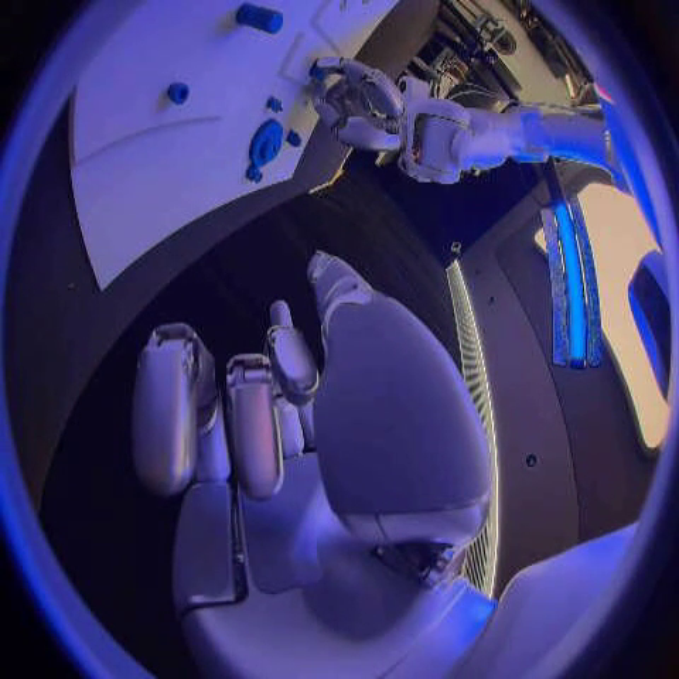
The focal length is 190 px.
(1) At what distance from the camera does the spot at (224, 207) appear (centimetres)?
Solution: 24.2 centimetres
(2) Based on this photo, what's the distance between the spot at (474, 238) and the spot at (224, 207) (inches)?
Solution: 136.9 inches
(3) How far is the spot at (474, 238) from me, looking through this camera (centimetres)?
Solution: 243.3 centimetres
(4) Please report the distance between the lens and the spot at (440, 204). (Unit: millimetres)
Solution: 2333 millimetres
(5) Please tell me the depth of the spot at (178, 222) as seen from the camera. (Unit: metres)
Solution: 0.167 metres
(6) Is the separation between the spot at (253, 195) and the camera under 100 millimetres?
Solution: nope
